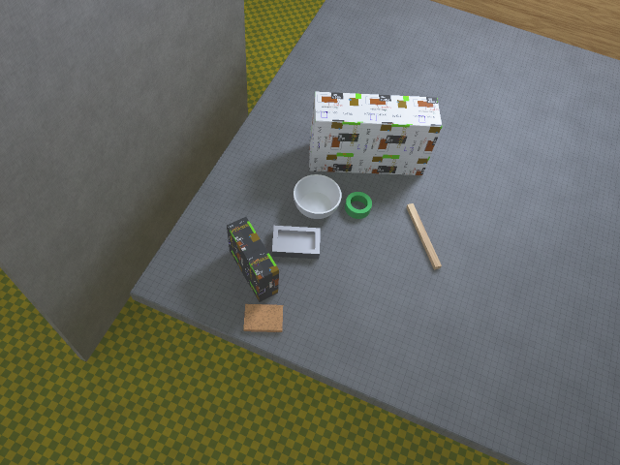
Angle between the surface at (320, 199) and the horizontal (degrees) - 1°
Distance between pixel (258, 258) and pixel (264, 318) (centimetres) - 10.3 cm
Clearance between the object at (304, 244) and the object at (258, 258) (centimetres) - 2.4 cm
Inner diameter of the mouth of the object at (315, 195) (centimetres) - 8.1 cm
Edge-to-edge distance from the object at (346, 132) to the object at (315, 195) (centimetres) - 3.6 cm
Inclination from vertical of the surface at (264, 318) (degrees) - 90°
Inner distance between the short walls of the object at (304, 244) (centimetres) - 6.5 cm
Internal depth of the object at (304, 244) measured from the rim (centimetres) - 1.0 cm
